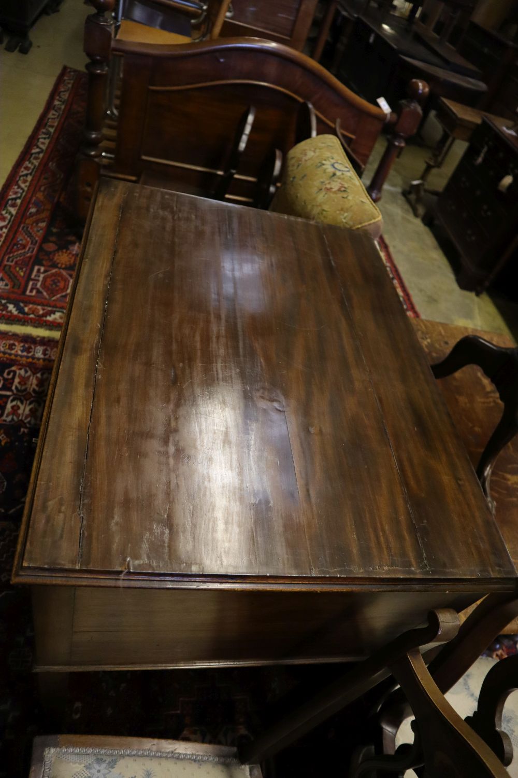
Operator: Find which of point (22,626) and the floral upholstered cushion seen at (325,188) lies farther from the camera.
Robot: the floral upholstered cushion seen at (325,188)
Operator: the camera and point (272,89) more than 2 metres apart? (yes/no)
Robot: yes
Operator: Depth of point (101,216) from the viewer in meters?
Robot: 1.67 metres
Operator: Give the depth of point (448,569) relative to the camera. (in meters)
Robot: 1.36 metres
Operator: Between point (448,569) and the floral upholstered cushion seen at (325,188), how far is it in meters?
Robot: 1.23 metres
